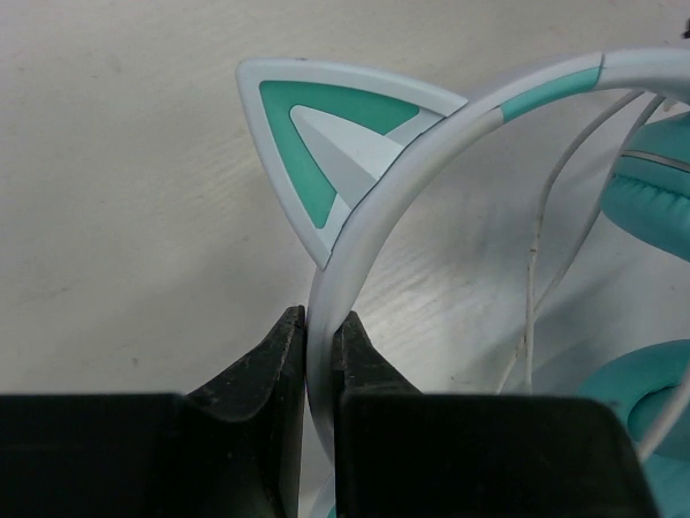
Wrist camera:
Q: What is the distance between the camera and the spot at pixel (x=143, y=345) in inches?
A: 7.2 inches
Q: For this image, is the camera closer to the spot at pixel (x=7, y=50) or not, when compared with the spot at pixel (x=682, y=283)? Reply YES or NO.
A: YES
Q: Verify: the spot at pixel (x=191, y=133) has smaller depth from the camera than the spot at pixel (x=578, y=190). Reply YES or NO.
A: YES
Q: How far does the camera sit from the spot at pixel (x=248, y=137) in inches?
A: 7.5 inches
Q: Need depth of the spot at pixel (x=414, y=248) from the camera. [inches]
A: 8.1 inches
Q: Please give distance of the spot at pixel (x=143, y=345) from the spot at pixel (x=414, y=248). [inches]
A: 4.9 inches
